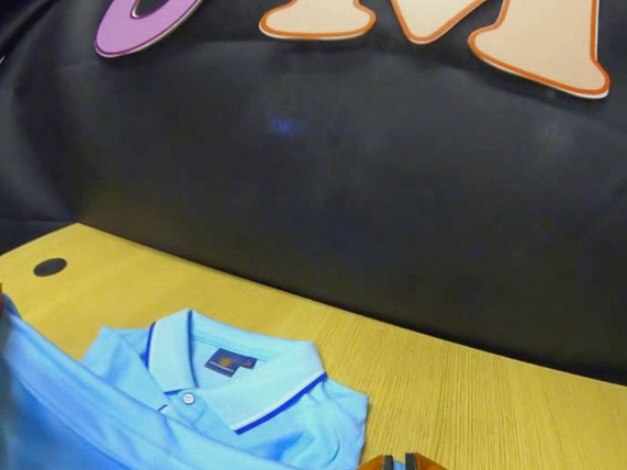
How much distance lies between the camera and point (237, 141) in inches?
15.03

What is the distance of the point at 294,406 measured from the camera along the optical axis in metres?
0.26

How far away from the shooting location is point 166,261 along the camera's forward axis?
18.79 inches

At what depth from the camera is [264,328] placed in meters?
0.37

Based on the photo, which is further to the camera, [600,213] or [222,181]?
[222,181]

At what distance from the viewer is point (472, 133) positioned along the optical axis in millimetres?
300

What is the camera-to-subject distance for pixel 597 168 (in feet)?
0.85

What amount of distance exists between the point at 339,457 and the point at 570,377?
30.4 centimetres

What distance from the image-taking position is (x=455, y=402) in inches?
10.27

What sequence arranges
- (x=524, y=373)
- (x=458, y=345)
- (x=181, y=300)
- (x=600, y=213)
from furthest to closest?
(x=181, y=300) → (x=458, y=345) → (x=524, y=373) → (x=600, y=213)

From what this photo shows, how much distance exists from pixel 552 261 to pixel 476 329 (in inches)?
5.14

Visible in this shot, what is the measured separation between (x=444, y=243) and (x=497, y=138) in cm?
13.5

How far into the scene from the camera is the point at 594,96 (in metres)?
0.24

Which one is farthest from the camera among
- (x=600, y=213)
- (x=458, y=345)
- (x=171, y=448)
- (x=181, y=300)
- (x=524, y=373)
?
(x=181, y=300)

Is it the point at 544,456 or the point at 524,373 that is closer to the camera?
the point at 544,456

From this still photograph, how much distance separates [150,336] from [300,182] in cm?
23.2

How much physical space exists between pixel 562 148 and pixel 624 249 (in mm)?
143

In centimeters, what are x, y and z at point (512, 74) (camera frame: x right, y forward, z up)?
(17.3, 26.9, 19.1)

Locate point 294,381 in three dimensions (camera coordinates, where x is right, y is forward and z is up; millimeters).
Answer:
(-21, 280, -141)

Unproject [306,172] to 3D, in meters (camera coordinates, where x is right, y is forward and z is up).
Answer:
(-0.009, 0.372, 0.075)

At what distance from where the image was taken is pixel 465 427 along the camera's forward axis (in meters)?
0.23

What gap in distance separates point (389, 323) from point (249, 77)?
367mm
